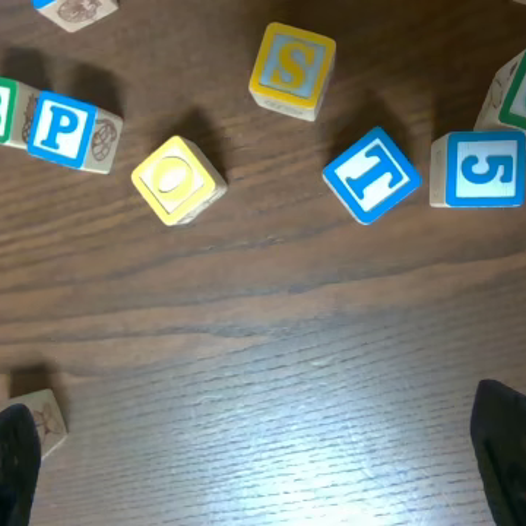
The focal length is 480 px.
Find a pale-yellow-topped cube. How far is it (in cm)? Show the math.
Pixel: (180, 183)
Endpoints: (154, 153), (201, 210)
Apparent span = sqrt((201 - 154)**2 + (210 - 153)**2) = 74 px
Actual span ~ 3.3 cm
Distance = focal length * actual span / apparent span = 480 * 3.3 / 74 = 21.4 cm
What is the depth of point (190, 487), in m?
0.259
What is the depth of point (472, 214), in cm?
21.9
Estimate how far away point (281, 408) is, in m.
0.245
